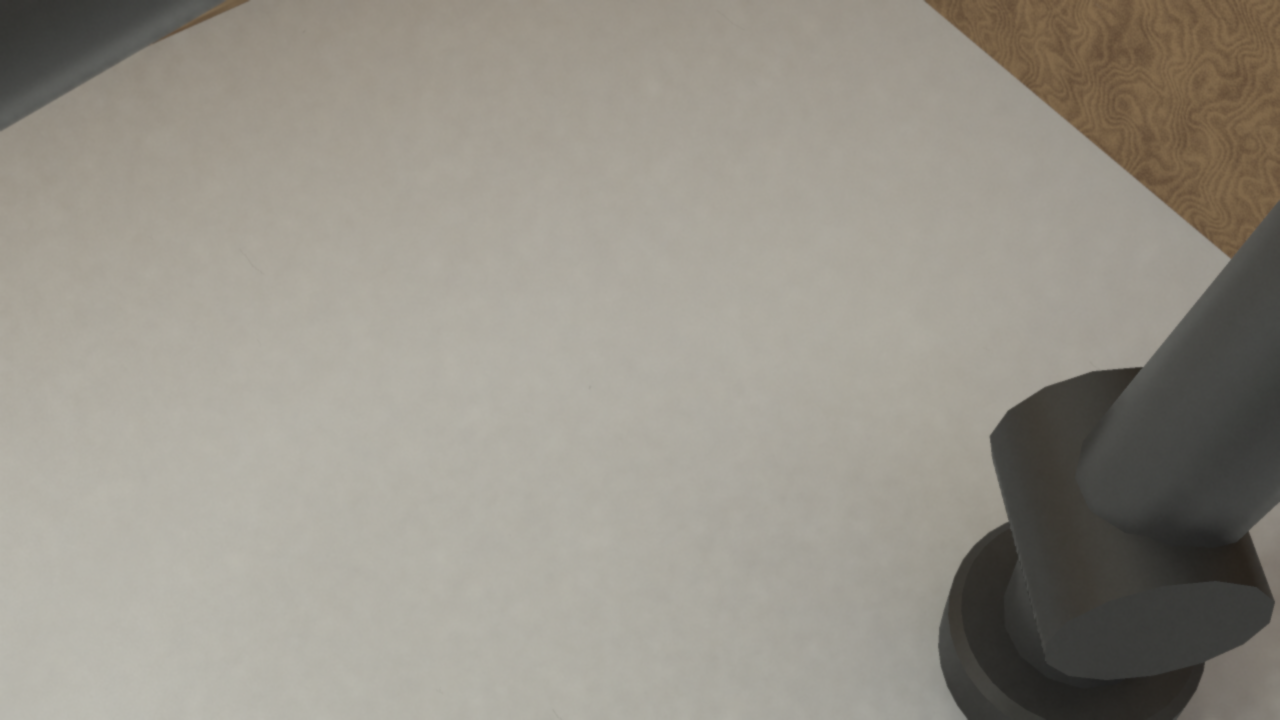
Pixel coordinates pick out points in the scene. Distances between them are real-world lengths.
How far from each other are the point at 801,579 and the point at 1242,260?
243 millimetres

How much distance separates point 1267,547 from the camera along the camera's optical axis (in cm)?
57.0

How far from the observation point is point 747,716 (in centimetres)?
53.9

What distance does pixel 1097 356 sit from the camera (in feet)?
2.05

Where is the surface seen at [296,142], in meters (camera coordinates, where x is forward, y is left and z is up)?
(0.709, 0.164, 0.104)

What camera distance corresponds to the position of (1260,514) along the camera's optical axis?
41.3cm

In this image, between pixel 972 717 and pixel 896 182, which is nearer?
pixel 972 717

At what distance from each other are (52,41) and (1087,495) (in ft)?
1.20

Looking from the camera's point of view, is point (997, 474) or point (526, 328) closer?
point (997, 474)

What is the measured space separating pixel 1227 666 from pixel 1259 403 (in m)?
0.21

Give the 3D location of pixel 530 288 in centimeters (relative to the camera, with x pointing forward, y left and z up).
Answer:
(65.4, 4.8, 3.2)

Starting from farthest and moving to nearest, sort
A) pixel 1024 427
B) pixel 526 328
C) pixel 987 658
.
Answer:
1. pixel 526 328
2. pixel 987 658
3. pixel 1024 427

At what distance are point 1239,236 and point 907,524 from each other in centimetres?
20.2

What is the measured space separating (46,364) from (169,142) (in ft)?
0.43

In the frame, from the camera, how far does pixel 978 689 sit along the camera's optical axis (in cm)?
50.9

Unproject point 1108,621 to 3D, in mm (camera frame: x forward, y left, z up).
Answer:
(432, -136, -76)

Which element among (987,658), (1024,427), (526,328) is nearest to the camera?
(1024,427)

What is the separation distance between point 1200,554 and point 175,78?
1.767 feet

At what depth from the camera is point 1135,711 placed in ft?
1.64

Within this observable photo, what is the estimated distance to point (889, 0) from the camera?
752 mm

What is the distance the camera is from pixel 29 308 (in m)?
0.66

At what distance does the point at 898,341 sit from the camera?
0.63 m

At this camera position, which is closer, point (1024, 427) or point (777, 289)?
point (1024, 427)
